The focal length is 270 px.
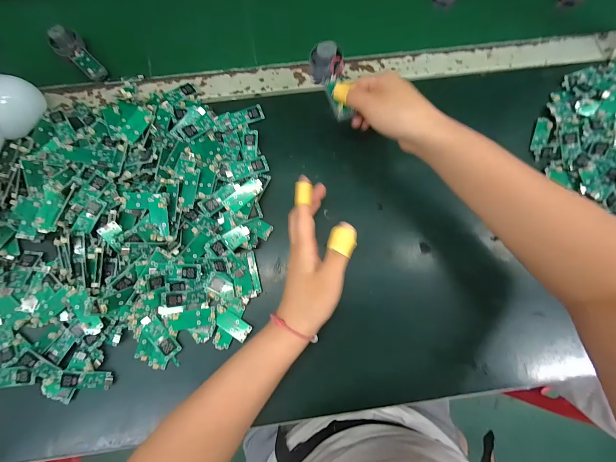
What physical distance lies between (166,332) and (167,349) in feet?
0.059

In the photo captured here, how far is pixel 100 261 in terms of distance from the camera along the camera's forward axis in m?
0.288

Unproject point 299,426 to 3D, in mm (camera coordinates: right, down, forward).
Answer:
(-11, 275, 373)

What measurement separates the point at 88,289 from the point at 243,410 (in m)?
0.207

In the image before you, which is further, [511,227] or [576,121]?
[576,121]

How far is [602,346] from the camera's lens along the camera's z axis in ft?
0.680

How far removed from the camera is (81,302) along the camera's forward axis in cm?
27.7

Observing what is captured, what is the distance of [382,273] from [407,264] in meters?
0.034

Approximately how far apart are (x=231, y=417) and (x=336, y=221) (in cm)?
22.5

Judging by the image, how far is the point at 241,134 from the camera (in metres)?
0.340

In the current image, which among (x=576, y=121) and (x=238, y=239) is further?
(x=576, y=121)

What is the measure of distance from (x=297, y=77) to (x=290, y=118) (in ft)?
0.221

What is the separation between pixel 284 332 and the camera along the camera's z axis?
9.45 inches

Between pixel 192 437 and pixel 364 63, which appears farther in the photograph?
pixel 364 63

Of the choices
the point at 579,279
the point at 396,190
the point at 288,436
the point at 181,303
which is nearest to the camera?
the point at 579,279

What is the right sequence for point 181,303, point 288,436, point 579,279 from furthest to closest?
point 288,436, point 181,303, point 579,279

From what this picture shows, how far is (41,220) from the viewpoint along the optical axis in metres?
0.289

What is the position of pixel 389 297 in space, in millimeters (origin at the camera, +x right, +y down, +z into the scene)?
(97, 80, 316)

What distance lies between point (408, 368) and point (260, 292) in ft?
0.609

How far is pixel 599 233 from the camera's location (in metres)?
0.209

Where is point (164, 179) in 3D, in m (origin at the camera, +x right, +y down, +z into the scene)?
(-0.163, -0.059, 0.304)

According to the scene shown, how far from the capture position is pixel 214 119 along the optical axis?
0.341 meters

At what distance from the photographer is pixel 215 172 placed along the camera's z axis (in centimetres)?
31.5
